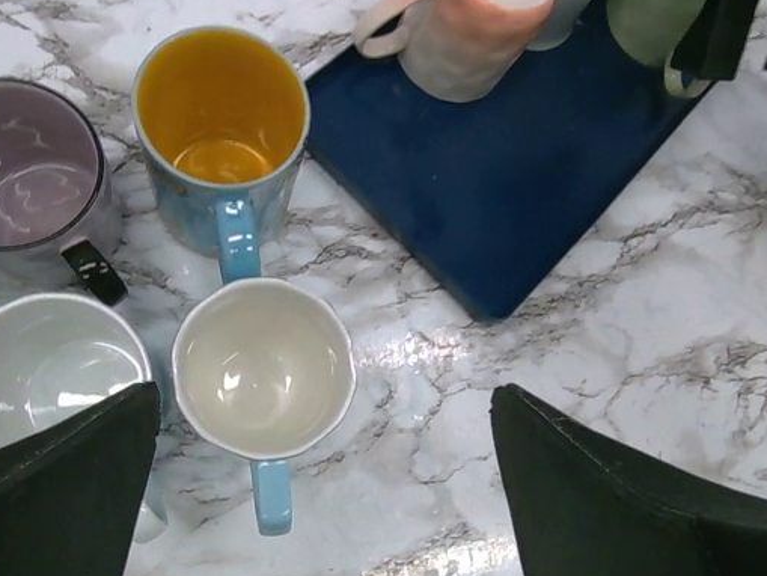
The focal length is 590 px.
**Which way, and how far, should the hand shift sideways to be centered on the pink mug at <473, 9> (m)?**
0.083 metres right

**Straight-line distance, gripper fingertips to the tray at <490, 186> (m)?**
0.328 metres

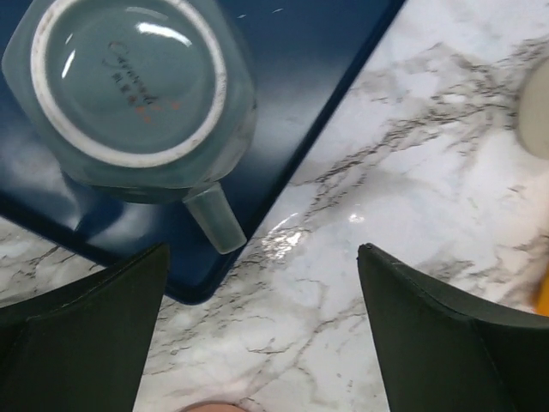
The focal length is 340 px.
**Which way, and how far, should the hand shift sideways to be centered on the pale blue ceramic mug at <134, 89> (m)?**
0.031 metres left

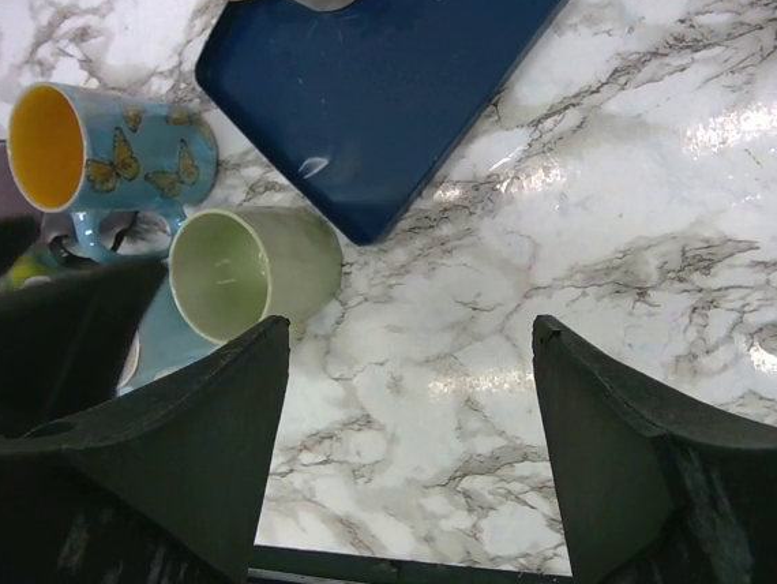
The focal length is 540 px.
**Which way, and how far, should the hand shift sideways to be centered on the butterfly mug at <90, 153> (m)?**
0.212 metres left

